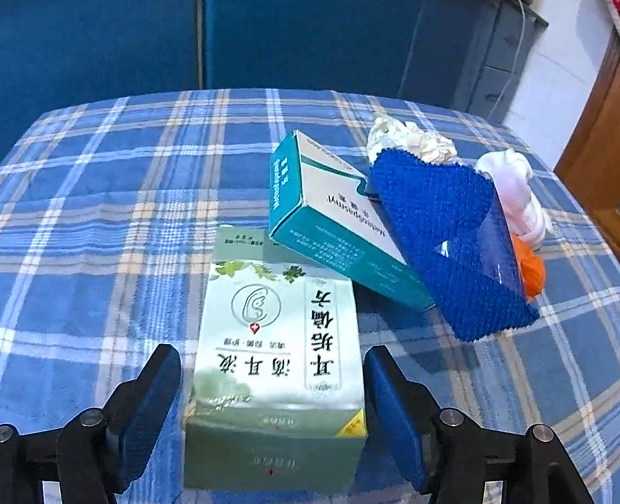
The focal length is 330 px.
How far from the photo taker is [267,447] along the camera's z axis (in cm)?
8.7

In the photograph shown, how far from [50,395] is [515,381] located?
0.215m

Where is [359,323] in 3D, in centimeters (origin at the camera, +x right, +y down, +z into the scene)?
(2.3, 3.2, 14.8)

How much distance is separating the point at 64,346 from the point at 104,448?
82mm

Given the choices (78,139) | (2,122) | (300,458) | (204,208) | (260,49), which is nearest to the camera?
(300,458)

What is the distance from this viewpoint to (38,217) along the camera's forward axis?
162 millimetres

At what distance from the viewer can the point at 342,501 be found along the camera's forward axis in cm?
9.6

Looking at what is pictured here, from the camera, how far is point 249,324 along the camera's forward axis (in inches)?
4.39

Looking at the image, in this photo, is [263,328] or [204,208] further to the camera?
[204,208]

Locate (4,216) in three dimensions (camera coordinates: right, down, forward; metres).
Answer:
(-0.209, -0.027, 0.158)

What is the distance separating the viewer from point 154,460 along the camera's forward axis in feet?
0.311

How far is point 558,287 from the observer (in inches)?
7.21

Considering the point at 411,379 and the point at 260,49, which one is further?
the point at 260,49

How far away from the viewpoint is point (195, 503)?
0.087m

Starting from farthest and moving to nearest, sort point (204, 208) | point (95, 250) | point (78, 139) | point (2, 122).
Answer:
point (2, 122) → point (78, 139) → point (204, 208) → point (95, 250)

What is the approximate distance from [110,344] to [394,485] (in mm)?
130

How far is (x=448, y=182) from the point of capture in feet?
0.359

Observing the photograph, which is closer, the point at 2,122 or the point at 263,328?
the point at 263,328

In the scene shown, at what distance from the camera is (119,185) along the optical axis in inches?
7.43

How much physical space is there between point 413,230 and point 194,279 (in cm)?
10.0

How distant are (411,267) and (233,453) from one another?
0.091 meters

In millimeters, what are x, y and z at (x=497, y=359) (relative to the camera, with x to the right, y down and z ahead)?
(95, 52, 143)

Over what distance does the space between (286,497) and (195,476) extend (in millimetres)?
35
